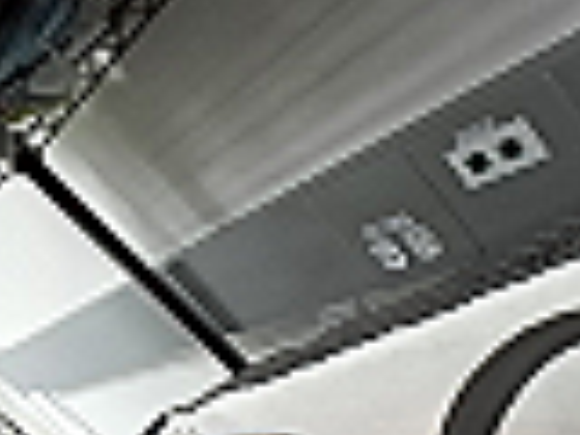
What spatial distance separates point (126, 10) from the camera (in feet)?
1.72

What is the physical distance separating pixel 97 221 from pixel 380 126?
15.19 inches

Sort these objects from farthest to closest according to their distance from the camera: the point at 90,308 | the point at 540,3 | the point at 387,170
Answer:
the point at 90,308
the point at 387,170
the point at 540,3

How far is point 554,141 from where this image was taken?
39.0 cm

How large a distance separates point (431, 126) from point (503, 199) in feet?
0.24

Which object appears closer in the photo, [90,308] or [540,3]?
[540,3]

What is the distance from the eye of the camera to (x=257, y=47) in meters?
0.54

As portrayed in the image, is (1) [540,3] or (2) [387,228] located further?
(2) [387,228]

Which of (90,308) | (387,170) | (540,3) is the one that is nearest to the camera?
(540,3)

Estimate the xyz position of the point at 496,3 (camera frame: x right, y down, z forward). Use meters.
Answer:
(0.132, -0.136, 0.399)

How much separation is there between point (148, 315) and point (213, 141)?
361 mm

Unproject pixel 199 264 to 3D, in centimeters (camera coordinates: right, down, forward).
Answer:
(-10.5, 5.6, 74.9)

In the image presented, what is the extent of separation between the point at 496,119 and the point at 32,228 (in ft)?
2.50

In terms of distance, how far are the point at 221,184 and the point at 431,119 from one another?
29.9cm

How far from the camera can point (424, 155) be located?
455 millimetres

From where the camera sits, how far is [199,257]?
741 mm

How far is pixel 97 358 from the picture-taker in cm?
110.2

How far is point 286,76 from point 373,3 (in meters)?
0.11

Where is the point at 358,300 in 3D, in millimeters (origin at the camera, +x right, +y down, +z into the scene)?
(68, 82, 613)

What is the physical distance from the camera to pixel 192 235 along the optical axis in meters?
0.77

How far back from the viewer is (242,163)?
641 mm

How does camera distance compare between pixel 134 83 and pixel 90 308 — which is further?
pixel 90 308

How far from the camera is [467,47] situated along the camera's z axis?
428 millimetres
